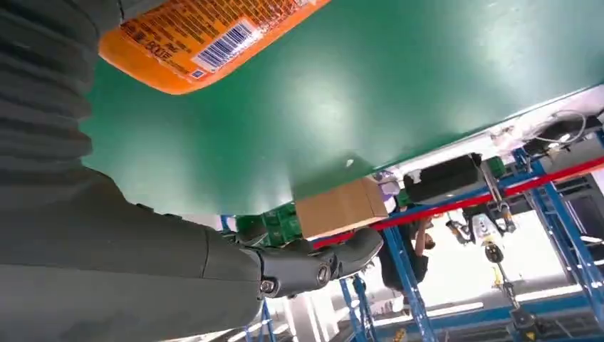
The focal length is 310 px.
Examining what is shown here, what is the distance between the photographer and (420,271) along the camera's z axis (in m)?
2.677

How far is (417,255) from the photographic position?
8.888ft

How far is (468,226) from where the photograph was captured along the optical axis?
145.18 inches

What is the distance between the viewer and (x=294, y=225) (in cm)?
283.1

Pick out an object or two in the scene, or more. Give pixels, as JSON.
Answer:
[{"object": "bottle", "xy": [199, 43]}]
